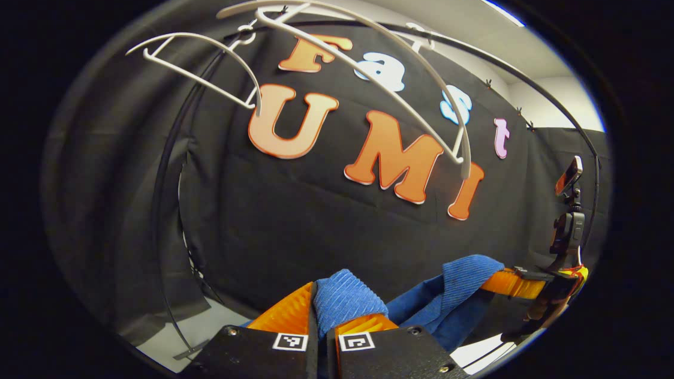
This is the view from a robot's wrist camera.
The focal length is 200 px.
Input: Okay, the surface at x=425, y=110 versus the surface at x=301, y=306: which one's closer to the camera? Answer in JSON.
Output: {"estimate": "surface at x=301, y=306"}
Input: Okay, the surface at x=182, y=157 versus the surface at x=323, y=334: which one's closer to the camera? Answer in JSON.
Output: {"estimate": "surface at x=323, y=334"}
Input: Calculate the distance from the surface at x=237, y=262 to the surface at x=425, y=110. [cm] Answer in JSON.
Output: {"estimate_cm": 108.2}
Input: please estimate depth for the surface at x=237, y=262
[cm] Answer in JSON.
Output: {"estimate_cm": 67.6}
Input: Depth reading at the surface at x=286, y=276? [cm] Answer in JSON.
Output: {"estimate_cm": 69.7}
